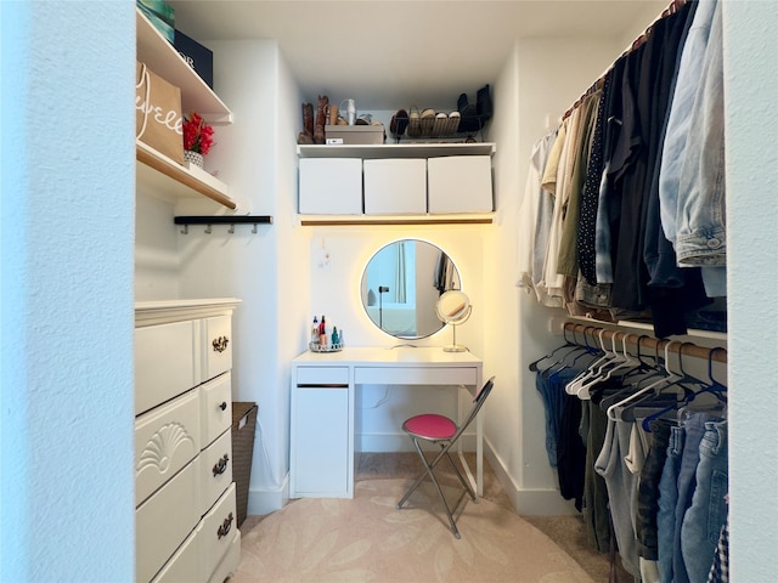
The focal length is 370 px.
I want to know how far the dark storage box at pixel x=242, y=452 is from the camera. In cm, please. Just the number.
179.9
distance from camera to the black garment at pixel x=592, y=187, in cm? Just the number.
122.1
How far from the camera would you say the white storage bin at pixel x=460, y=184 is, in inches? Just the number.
86.5
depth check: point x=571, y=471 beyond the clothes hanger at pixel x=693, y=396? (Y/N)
Y
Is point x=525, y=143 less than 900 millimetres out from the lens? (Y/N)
N
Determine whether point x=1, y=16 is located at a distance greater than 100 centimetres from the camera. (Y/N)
N
